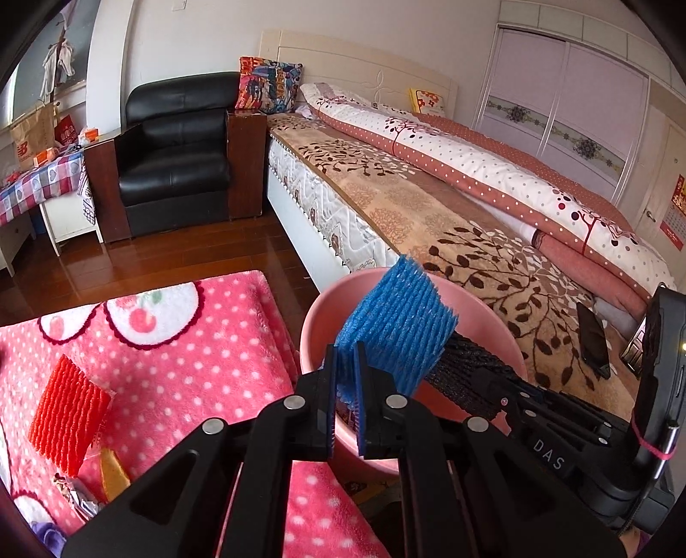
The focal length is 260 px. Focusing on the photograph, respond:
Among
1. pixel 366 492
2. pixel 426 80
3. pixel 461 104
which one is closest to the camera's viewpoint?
pixel 366 492

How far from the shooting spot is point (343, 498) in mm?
137

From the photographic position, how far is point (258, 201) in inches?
48.83

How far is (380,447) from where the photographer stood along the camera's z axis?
65 mm

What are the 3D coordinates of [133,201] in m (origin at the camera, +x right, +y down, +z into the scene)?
(-0.966, -0.370, 0.880)

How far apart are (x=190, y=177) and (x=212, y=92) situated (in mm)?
662

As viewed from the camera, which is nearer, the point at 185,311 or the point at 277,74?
the point at 185,311

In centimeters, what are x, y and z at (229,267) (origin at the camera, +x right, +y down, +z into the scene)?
(-47.2, -6.4, 101.7)

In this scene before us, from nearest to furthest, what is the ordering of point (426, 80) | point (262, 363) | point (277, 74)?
1. point (262, 363)
2. point (277, 74)
3. point (426, 80)

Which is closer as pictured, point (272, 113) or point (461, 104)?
point (272, 113)

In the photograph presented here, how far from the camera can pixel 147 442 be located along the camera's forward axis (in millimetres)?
135

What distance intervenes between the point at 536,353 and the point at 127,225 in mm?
1522

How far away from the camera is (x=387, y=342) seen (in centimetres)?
13.2

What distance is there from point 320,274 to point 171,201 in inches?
32.43

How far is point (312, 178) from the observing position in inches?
28.74

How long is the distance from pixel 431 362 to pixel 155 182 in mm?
1265

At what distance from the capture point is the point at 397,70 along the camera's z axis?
152.7cm

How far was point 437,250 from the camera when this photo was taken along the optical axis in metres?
0.403

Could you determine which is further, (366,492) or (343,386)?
(366,492)

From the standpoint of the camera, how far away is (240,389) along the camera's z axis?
189 millimetres

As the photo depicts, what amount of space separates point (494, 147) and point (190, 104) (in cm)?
179.2

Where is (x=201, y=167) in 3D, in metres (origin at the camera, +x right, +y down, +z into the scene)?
(-0.641, -0.518, 0.984)

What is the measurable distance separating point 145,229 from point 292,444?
1.381m
